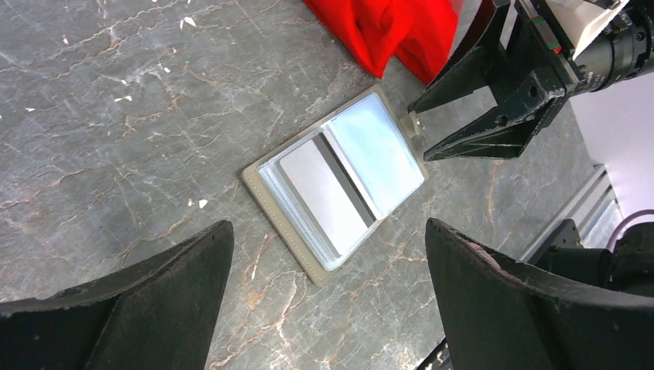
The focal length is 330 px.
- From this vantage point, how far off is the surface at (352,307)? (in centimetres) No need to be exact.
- 27 cm
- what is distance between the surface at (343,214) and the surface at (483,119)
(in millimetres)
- 130 mm
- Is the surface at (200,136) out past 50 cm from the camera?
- no
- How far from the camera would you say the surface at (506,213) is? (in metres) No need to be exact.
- 0.41 m
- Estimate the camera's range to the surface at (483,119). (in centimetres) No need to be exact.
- 26 cm
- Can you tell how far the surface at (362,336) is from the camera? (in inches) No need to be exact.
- 11 in
